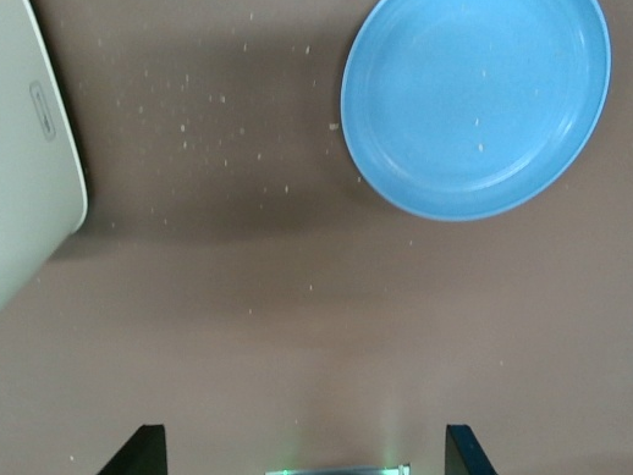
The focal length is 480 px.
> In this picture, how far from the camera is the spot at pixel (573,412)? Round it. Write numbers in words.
fifty-seven centimetres
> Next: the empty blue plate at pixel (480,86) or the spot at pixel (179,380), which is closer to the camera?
the empty blue plate at pixel (480,86)
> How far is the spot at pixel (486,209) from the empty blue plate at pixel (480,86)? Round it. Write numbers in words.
ten centimetres
